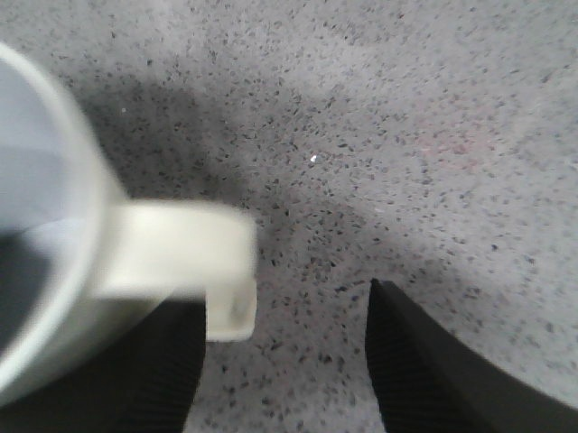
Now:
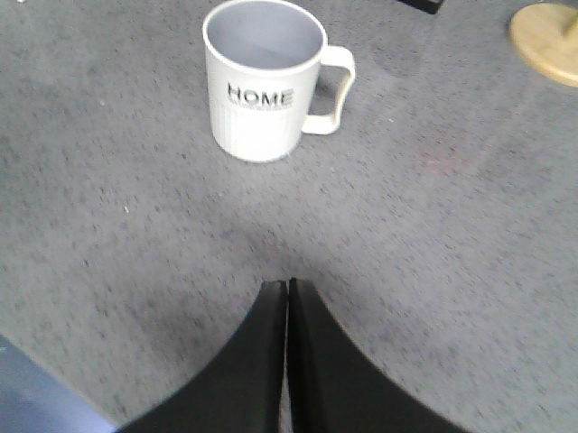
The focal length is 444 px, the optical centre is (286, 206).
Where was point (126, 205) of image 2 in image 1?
out of view
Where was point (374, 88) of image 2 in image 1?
[330, 139]
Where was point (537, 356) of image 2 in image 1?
out of view
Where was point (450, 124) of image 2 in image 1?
[507, 194]
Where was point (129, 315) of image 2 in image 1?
out of view
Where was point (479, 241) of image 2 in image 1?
out of view
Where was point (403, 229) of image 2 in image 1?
out of view
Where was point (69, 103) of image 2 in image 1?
out of view
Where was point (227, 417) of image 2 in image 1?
on the gripper
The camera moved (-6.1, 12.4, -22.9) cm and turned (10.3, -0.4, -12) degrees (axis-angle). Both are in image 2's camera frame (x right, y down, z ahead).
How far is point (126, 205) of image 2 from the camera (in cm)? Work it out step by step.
Match in image 1: out of view, so can't triangulate
Estimated depth: about 32.5 cm
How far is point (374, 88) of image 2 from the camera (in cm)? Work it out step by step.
Match in image 1: (330, 139)
Lens distortion: small
Corrected for the turn = (330, 139) rotated by (-10.3, 0.4, 12) degrees = (337, 230)
Shift in y = 230 - 88 = 142 px
Pixels from centre = 230 - 206 = 24 px
Depth = (focal length * move down - pixels from centre * move ahead) / shift = (444 * 12.4 - 24 * (-22.9)) / 142 = (5505.6 - (-549.6)) / 142 = 6055.2 / 142 = 42.6 cm
